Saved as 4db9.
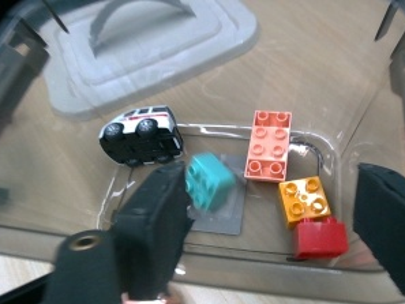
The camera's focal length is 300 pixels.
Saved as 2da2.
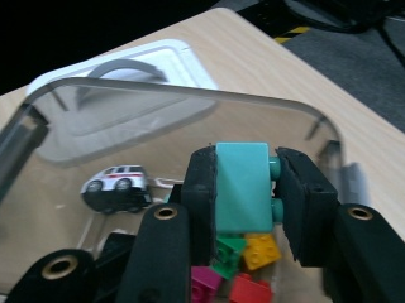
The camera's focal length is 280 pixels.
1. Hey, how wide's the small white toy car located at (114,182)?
approximately 6.1 cm
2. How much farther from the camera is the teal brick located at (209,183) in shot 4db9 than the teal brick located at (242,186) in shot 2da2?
13.6 cm
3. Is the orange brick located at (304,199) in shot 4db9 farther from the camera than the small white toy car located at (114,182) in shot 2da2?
no
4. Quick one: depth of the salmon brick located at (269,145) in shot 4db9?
approximately 24.1 cm
